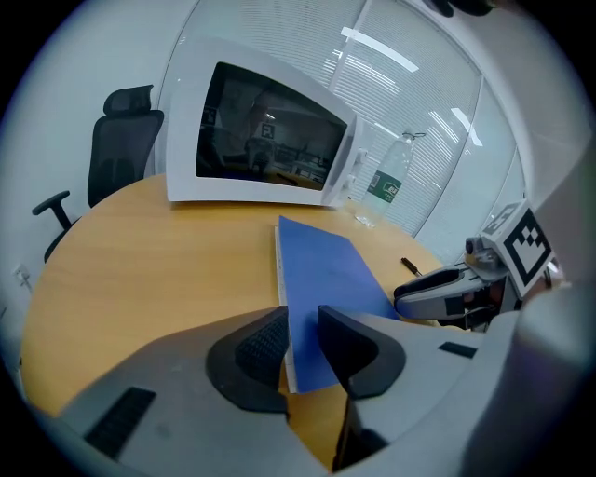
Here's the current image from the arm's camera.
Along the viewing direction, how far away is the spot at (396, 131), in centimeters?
62.3 cm

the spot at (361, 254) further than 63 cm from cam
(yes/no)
no

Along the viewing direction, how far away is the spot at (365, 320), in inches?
3.1 in

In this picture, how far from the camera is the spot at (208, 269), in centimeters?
12.7 cm

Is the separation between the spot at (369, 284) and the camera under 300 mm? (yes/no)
yes

